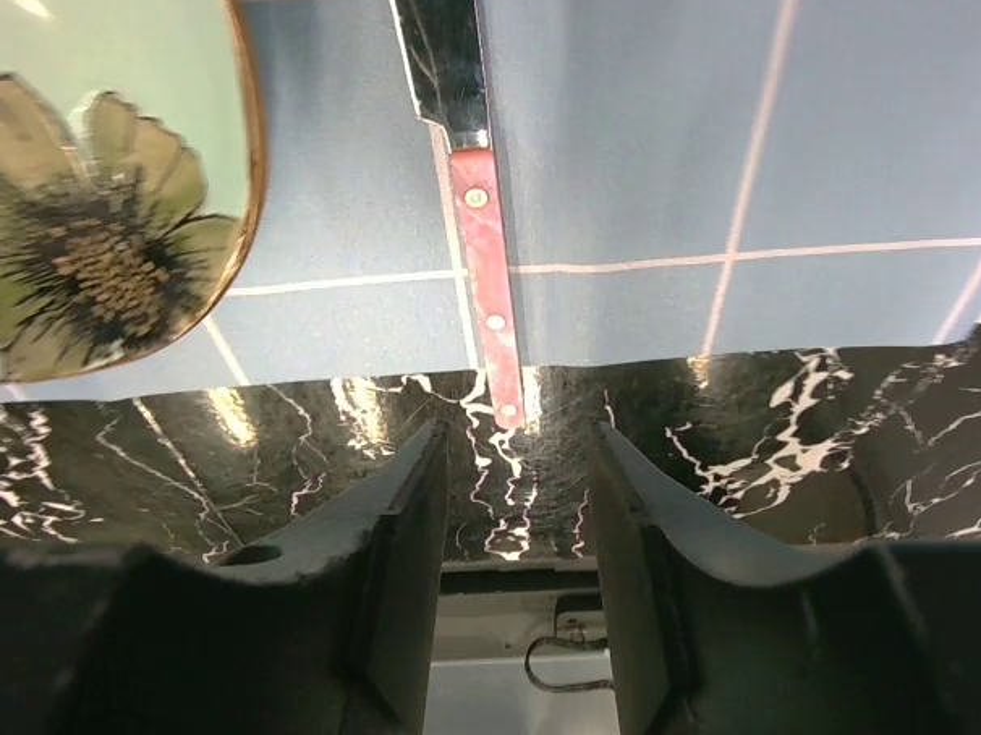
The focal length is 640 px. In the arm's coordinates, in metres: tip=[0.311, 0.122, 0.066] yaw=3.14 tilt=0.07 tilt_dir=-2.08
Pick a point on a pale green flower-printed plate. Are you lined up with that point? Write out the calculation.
Pale green flower-printed plate: at (135, 156)
Going straight down, the gripper lands at: (511, 277)
Gap right in the image ≈ -0.088 m
Gap up in the image ≈ 0.047 m
Image right, in the arm's axes = (cos(yaw), sin(yaw)) = (cos(3.14), sin(3.14)) = (-1.000, 0.002)
Image up, in the arm's axes = (-sin(yaw), cos(yaw)) = (-0.002, -1.000)
Move = gap right · image right + gap up · image up = -0.088 · (-1.000, 0.002) + 0.047 · (-0.002, -1.000) = (0.088, -0.047) m
Target = tip + move = (0.311, 0.122) + (0.088, -0.047) = (0.399, 0.075) m
Distance to move = √(0.088² + (-0.047)²) = 0.100 m
Lined up (within 0.02 m)? 0.100 ≥ 0.02, so no
